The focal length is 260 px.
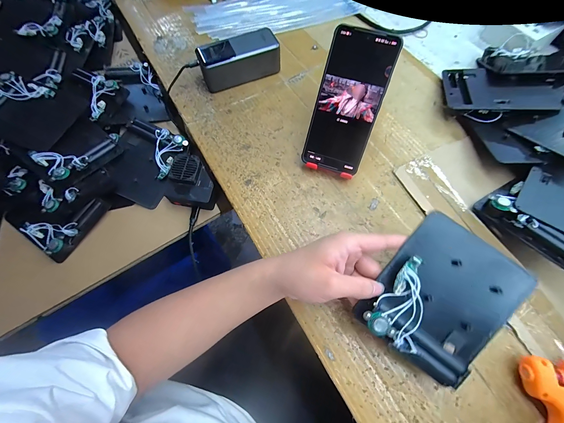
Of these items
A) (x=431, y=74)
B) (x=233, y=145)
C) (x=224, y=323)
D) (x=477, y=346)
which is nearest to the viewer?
(x=477, y=346)

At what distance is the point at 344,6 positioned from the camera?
0.521m

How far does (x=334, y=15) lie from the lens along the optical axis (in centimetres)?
52.2

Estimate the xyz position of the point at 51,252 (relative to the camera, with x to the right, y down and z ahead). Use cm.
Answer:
(-32.7, 5.9, 36.6)

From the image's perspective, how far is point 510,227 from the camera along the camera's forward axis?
1.000ft

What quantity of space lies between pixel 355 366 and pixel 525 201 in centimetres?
27.6

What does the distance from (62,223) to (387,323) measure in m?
0.461

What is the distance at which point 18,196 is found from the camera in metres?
0.397

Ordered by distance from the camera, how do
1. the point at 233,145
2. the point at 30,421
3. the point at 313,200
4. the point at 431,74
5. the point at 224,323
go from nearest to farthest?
the point at 30,421
the point at 224,323
the point at 313,200
the point at 233,145
the point at 431,74

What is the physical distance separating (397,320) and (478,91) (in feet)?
1.214

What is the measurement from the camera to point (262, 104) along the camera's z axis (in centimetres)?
42.5

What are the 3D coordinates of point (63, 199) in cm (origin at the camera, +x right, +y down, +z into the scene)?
(-32.1, -1.7, 37.8)

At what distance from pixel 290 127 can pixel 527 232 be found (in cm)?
32.9

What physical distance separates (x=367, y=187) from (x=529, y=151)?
0.695 feet

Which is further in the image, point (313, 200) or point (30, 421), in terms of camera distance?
point (313, 200)

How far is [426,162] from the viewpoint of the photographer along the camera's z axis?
1.207ft

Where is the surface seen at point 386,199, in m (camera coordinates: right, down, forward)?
(0.142, -0.015, 0.350)

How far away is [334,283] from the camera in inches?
9.08

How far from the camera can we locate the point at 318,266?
24.0 cm

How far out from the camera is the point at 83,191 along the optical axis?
38.8 centimetres

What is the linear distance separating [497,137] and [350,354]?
13.83 inches

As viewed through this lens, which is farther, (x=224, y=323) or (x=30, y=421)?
(x=224, y=323)

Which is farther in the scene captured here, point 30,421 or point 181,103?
point 181,103
